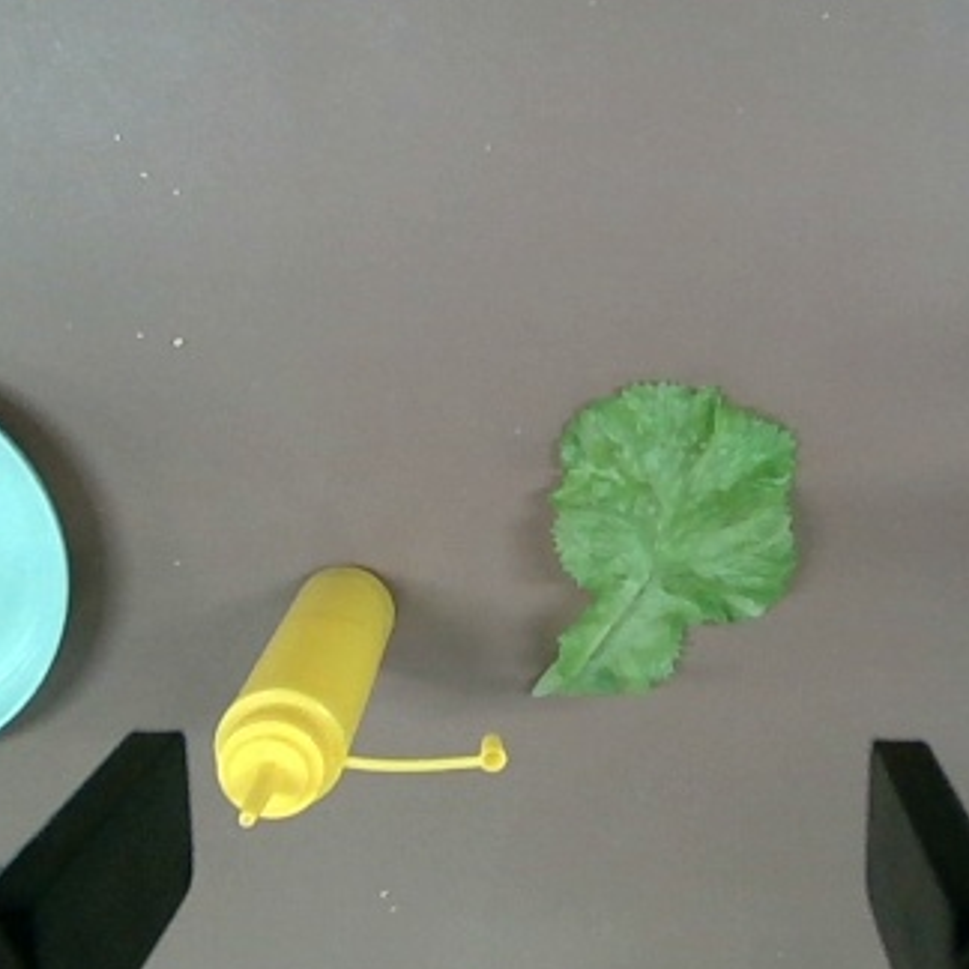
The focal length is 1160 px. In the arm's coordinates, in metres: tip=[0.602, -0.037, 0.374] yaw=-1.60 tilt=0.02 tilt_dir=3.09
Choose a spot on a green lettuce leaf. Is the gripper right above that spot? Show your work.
Green lettuce leaf: at (674, 494)
Spot straight below the gripper: (586, 358)
Error right in the picture: about 0.039 m
Error up in the picture: about -0.063 m
Picture right, in the arm's axes = (cos(yaw), sin(yaw)) = (cos(-1.60), sin(-1.60)) = (-0.029, -1.000)
Picture up, in the arm's axes = (-sin(yaw), cos(yaw)) = (1.000, -0.029)
Move = error right * picture right + error up * picture up = 0.039 * (-0.029, -1.000) + (-0.063) * (1.000, -0.029) = (-0.064, -0.037) m
New position = tip + move = (0.602, -0.037) + (-0.064, -0.037) = (0.538, -0.074) m
Distance to move = sqrt((-0.064)^2 + (-0.037)^2) = 0.074 m
Lined up (within 0.02 m)? 0.074 >= 0.02, so no
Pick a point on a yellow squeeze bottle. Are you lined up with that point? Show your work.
Yellow squeeze bottle: at (282, 743)
Spot straight below the gripper: (586, 358)
Error right in the picture: about -0.107 m
Error up in the picture: about -0.113 m
Picture right, in the arm's axes = (cos(yaw), sin(yaw)) = (cos(-1.60), sin(-1.60)) = (-0.029, -1.000)
Picture up, in the arm's axes = (-sin(yaw), cos(yaw)) = (1.000, -0.029)
Move = error right * picture right + error up * picture up = -0.107 * (-0.029, -1.000) + (-0.113) * (1.000, -0.029) = (-0.110, 0.110) m
New position = tip + move = (0.602, -0.037) + (-0.110, 0.110) = (0.492, 0.073) m
Distance to move = sqrt((-0.110)^2 + 0.110^2) = 0.156 m
Lined up (within 0.02 m)? 0.156 >= 0.02, so no
